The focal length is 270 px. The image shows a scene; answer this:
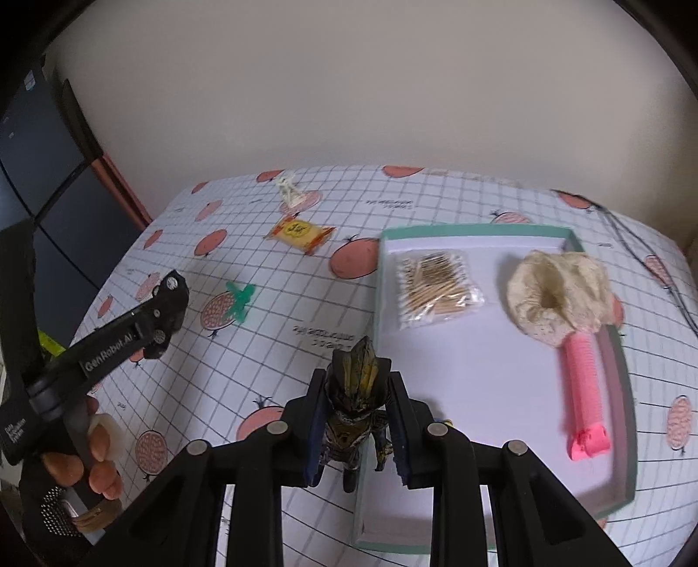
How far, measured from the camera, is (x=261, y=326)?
0.288 m

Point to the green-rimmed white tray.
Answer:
(621,361)

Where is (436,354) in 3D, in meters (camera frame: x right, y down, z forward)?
(0.072, 0.040, 0.222)

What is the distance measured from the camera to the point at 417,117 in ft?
1.207

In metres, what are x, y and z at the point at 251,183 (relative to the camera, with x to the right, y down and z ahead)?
(-0.229, -0.278, 0.523)

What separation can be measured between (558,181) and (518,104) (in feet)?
0.503

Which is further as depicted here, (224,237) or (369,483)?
(224,237)

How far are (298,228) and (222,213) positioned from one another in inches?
10.41

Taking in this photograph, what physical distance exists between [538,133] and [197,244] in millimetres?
634

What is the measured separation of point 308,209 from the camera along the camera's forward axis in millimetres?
395

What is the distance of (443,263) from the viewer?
229 millimetres

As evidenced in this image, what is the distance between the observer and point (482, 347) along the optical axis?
214 mm

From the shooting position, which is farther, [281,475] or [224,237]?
[224,237]

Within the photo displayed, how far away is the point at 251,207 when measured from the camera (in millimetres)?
455

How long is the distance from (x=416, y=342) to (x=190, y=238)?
482 mm

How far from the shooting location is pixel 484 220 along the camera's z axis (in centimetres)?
30.2

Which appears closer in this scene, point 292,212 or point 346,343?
point 346,343

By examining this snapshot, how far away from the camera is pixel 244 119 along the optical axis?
49.0 centimetres
